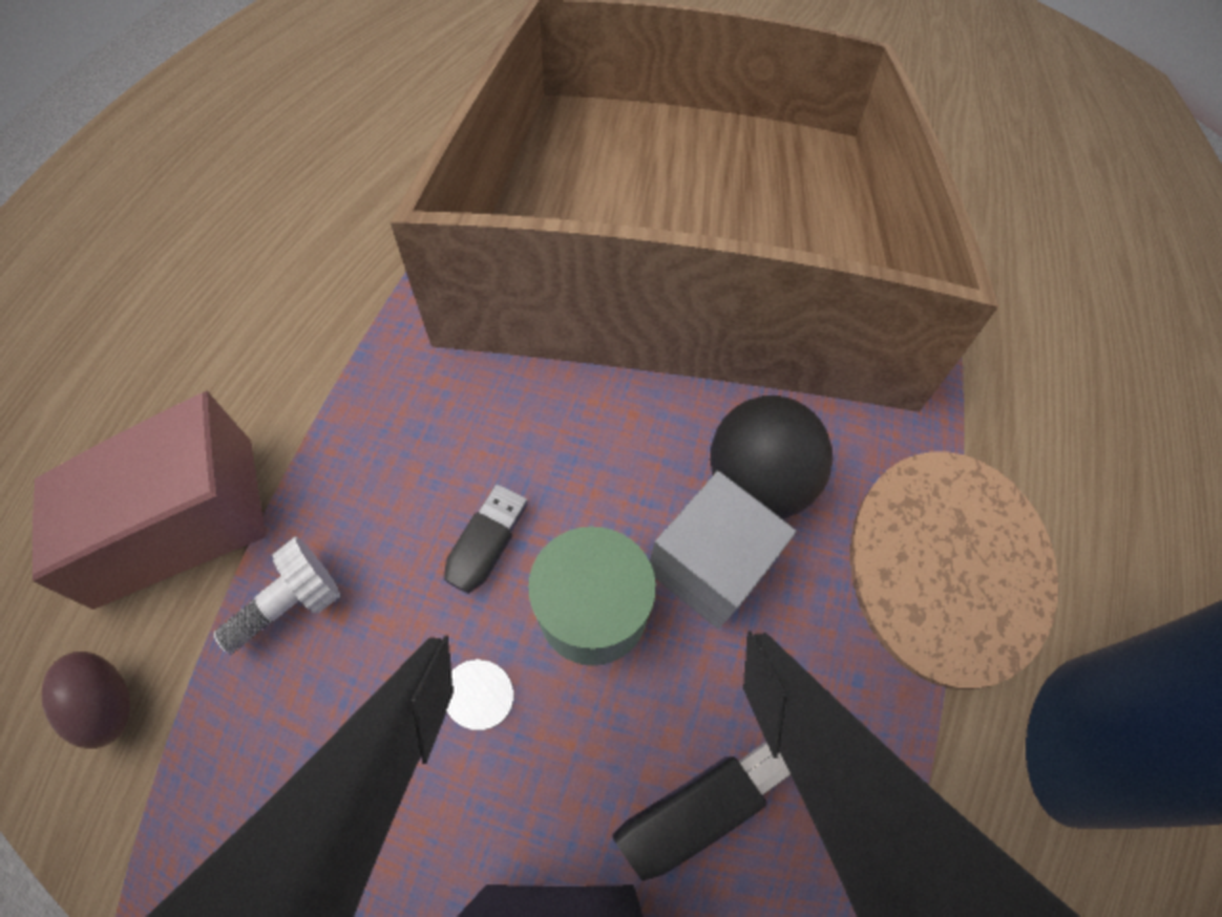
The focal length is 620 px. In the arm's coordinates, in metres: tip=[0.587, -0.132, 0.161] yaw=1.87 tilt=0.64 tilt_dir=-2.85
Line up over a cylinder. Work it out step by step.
Cylinder: at (592, 595)
Spot straight below the gripper: (598, 696)
Gap right in the picture ~ -0.001 m
Gap up in the picture ~ 0.024 m
Picture right, in the arm's axes = (cos(yaw), sin(yaw)) = (cos(1.87), sin(1.87)) = (-0.295, 0.956)
Picture up, in the arm's axes = (-sin(yaw), cos(yaw)) = (-0.956, -0.295)
Move = gap right * picture right + gap up * picture up = -0.001 * (-0.295, 0.956) + 0.024 * (-0.956, -0.295) = (-0.023, -0.008) m
New position = tip + move = (0.587, -0.132) + (-0.023, -0.008) = (0.564, -0.140) m
Distance to move = sqrt((-0.023)**2 + (-0.008)**2) = 0.024 m
Already lined up (within 0.02 m)? 0.024 >= 0.02, so no
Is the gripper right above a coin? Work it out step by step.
Coin: at (480, 694)
Spot straight below the gripper: (598, 696)
Gap right in the picture ~ -0.035 m
Gap up in the picture ~ 0.000 m
Picture right, in the arm's axes = (cos(yaw), sin(yaw)) = (cos(1.87), sin(1.87)) = (-0.295, 0.956)
Picture up, in the arm's axes = (-sin(yaw), cos(yaw)) = (-0.956, -0.295)
Move = gap right * picture right + gap up * picture up = -0.035 * (-0.295, 0.956) + 0.000 * (-0.956, -0.295) = (0.010, -0.033) m
New position = tip + move = (0.587, -0.132) + (0.010, -0.033) = (0.597, -0.165) m
Distance to move = sqrt(0.010**2 + (-0.033)**2) = 0.034 m
Lined up (within 0.02 m)? 0.034 >= 0.02, so no
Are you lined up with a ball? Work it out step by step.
Ball: at (774, 453)
Spot straight below the gripper: (598, 696)
Gap right in the picture ~ 0.052 m
Gap up in the picture ~ 0.063 m
Picture right, in the arm's axes = (cos(yaw), sin(yaw)) = (cos(1.87), sin(1.87)) = (-0.295, 0.956)
Picture up, in the arm's axes = (-sin(yaw), cos(yaw)) = (-0.956, -0.295)
Move = gap right * picture right + gap up * picture up = 0.052 * (-0.295, 0.956) + 0.063 * (-0.956, -0.295) = (-0.076, 0.031) m
New position = tip + move = (0.587, -0.132) + (-0.076, 0.031) = (0.511, -0.101) m
Distance to move = sqrt((-0.076)**2 + 0.031**2) = 0.082 m
Lined up (within 0.02 m)? 0.082 >= 0.02, so no
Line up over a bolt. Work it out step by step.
Bolt: at (281, 595)
Spot straight below the gripper: (598, 696)
Gap right in the picture ~ -0.099 m
Gap up in the picture ~ 0.026 m
Picture right, in the arm's axes = (cos(yaw), sin(yaw)) = (cos(1.87), sin(1.87)) = (-0.295, 0.956)
Picture up, in the arm's axes = (-sin(yaw), cos(yaw)) = (-0.956, -0.295)
Move = gap right * picture right + gap up * picture up = -0.099 * (-0.295, 0.956) + 0.026 * (-0.956, -0.295) = (0.004, -0.102) m
New position = tip + move = (0.587, -0.132) + (0.004, -0.102) = (0.591, -0.234) m
Distance to move = sqrt(0.004**2 + (-0.102)**2) = 0.102 m
Already lined up (within 0.02 m)? 0.102 >= 0.02, so no
